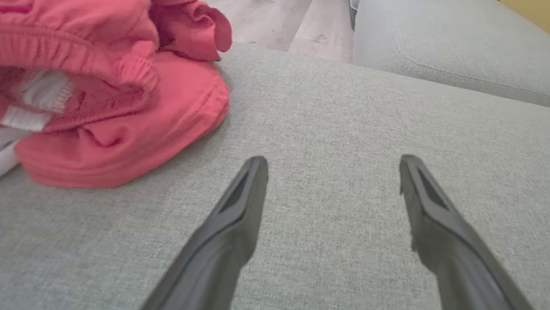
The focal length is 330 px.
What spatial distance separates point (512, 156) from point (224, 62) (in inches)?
11.06

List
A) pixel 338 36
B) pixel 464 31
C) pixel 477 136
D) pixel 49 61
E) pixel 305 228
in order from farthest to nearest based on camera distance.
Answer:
pixel 338 36
pixel 464 31
pixel 477 136
pixel 305 228
pixel 49 61

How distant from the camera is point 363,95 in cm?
31.5

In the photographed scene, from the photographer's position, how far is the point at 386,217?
19.5 centimetres

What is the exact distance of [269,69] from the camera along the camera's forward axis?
1.117 feet

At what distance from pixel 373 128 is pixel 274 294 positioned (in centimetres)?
15.8

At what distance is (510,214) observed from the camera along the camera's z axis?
201 millimetres

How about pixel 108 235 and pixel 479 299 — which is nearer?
pixel 479 299

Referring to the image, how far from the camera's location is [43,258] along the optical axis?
16.9cm

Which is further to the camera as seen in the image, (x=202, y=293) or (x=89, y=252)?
(x=89, y=252)

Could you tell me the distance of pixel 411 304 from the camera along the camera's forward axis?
157 millimetres

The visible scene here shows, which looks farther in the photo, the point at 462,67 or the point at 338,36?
the point at 338,36

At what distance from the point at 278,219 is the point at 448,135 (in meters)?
0.174

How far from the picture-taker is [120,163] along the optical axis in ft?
0.620

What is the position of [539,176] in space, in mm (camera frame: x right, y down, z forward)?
(210, 18, 233)

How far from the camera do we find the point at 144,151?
19.4cm

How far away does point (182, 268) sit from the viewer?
0.070 meters

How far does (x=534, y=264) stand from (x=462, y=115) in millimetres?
169

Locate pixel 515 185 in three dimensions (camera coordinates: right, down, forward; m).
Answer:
(0.180, 0.024, 0.223)

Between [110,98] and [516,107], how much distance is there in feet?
1.317

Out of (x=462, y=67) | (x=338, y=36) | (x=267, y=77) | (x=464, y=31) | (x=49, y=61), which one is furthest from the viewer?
(x=338, y=36)

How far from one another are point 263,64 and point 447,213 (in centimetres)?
30.1

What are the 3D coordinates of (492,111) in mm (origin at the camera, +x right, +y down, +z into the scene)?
(233, -46, 322)
